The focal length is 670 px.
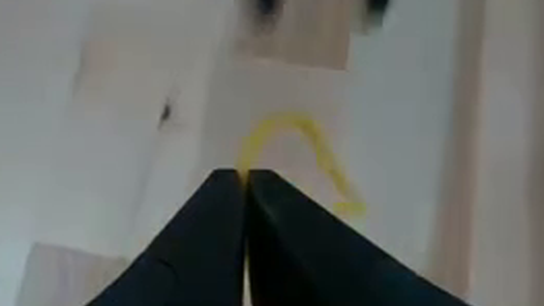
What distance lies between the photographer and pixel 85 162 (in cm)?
21.6

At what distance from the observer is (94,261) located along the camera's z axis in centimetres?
20.9

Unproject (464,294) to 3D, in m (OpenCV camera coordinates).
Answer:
(0.056, 0.042, 0.213)

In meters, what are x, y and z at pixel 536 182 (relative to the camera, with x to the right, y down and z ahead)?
(0.081, 0.009, 0.222)

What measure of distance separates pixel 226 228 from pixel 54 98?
0.154 m

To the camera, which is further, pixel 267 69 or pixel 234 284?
pixel 267 69

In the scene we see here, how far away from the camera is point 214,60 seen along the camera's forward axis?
0.226 metres

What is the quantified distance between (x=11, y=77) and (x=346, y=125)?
114mm

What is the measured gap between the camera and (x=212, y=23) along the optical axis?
22.8cm

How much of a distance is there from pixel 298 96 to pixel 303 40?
2.0 cm

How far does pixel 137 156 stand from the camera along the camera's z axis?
21.7cm

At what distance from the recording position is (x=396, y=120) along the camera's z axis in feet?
0.736

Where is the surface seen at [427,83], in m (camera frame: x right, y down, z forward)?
(0.050, -0.023, 0.227)

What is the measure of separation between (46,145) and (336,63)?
0.330 ft

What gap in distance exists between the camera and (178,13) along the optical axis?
22.8cm

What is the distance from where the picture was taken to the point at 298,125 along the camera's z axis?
222 mm

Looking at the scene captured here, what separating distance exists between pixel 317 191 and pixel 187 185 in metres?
0.041

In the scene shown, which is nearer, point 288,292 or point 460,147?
point 288,292

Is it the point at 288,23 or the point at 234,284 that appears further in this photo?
the point at 288,23

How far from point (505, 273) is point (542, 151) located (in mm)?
41

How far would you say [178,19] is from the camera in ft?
0.748
